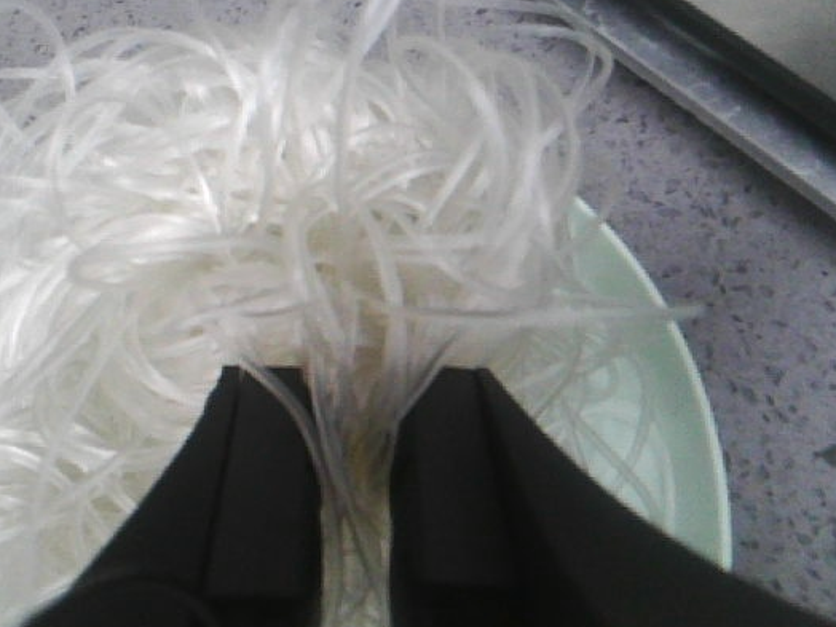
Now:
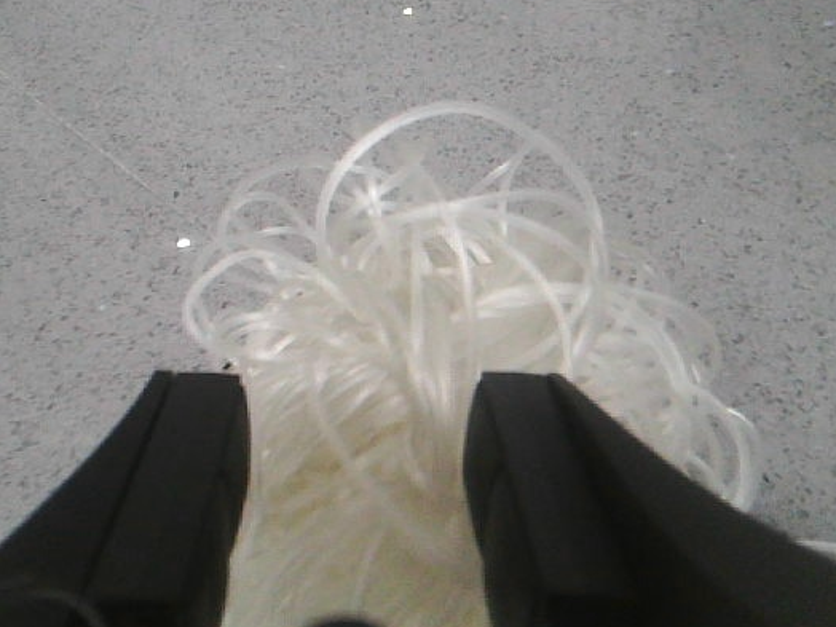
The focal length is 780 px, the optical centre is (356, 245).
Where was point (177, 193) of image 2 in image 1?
out of view
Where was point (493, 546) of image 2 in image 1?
on the gripper
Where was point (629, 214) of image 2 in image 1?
out of view
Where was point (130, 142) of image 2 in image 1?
out of view
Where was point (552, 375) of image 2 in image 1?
on the gripper
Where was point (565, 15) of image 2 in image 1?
out of view
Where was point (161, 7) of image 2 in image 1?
out of view
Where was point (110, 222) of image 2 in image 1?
out of view
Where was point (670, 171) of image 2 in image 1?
out of view
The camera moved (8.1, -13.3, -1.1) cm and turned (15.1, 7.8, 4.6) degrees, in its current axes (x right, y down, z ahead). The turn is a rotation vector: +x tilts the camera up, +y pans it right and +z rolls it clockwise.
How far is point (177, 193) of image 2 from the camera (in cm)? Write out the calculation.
Match in image 1: out of view, so can't triangulate
Depth ≈ 35.1 cm
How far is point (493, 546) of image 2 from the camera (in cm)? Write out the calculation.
Match in image 1: it moves with the camera, so can't triangulate
Depth ≈ 9.7 cm
